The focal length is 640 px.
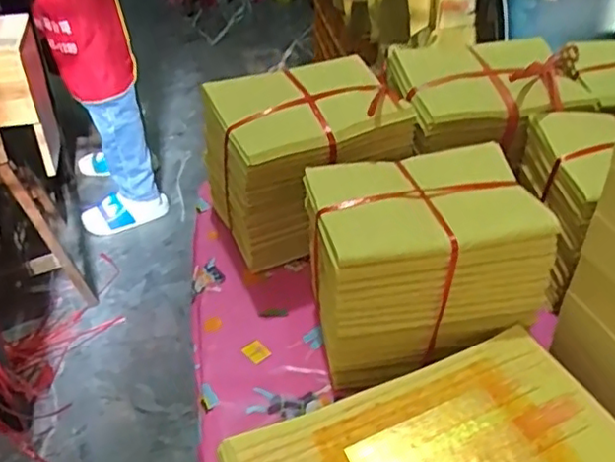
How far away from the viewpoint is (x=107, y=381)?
1.417 meters

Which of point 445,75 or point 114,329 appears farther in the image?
point 114,329

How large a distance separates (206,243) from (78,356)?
0.947 metres

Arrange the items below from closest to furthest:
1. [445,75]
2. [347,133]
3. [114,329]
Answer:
[347,133] → [445,75] → [114,329]

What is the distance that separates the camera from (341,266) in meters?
0.436

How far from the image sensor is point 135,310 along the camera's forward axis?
1.566m

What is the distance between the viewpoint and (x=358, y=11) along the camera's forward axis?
5.879 feet

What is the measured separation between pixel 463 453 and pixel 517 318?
13.0 centimetres

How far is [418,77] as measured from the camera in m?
0.630

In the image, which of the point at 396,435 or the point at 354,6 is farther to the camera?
the point at 354,6

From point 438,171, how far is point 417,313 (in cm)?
12.8

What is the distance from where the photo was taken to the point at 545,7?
48.03 inches

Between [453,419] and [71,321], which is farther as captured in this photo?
[71,321]

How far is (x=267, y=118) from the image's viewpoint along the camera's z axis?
1.847ft

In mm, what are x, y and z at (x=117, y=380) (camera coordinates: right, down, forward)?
(-417, 328, 1415)

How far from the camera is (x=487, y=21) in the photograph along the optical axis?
1350 mm

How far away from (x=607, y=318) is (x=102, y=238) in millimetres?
1535

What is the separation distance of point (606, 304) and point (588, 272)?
0.083ft

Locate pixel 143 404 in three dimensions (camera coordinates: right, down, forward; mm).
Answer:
(-352, 371, 1379)

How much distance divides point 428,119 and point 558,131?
0.385 feet

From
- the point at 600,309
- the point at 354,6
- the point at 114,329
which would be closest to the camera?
the point at 600,309

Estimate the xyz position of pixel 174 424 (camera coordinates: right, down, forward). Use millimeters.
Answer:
(-276, 403, 1338)

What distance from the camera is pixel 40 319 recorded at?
60.66 inches
